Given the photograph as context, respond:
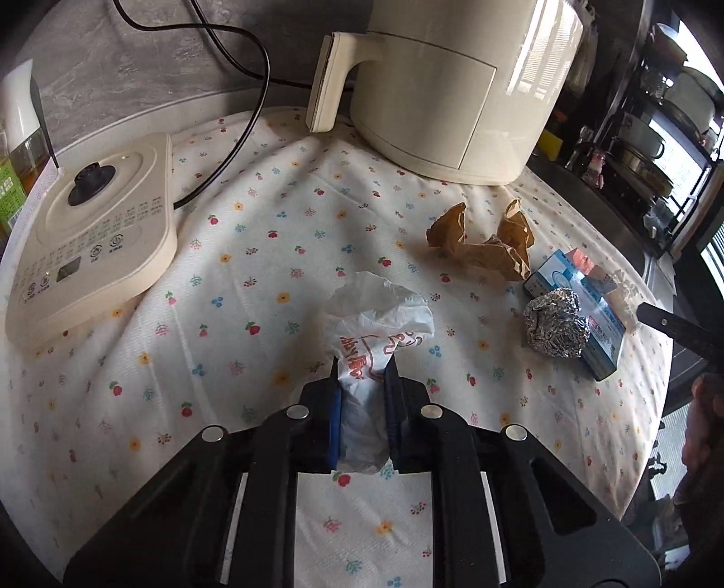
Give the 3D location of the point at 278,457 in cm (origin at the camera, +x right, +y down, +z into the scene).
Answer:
(-2.1, 4.2, 5.8)

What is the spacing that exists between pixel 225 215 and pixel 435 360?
166 millimetres

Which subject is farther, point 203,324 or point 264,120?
point 264,120

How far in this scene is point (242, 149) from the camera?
0.762 ft

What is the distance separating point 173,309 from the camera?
0.13 metres

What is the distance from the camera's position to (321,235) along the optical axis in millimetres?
188

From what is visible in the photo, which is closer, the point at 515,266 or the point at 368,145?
the point at 515,266

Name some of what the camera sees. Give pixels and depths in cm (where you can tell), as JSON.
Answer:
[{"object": "flowered cloth", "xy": [254, 281], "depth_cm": 15.6}, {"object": "black cord", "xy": [253, 121]}, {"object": "white plastic bag", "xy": [378, 326], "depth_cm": 11.6}, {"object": "cream air fryer", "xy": [457, 86], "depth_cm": 17.4}, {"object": "blue medicine box", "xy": [593, 326], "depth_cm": 15.3}, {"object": "crumpled brown paper", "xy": [484, 247], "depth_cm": 17.0}]

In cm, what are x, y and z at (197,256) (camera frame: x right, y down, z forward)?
(-10.3, -2.1, 15.3)

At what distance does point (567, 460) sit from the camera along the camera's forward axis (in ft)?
0.37

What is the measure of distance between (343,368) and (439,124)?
21.6 centimetres

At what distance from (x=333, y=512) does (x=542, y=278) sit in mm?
197

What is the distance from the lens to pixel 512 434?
0.06 m

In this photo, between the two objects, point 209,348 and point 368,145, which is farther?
point 368,145

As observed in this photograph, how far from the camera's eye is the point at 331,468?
6.6cm

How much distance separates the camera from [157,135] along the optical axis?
20.4 centimetres

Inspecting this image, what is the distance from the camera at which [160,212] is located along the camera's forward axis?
0.463ft

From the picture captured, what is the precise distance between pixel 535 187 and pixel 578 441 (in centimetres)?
32.8
